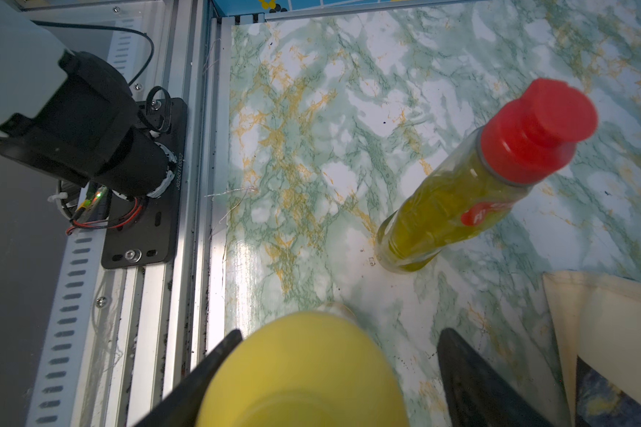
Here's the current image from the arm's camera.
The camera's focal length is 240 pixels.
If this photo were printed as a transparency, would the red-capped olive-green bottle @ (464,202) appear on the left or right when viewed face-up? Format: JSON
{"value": "right"}
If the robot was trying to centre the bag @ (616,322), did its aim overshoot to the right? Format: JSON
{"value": "no"}
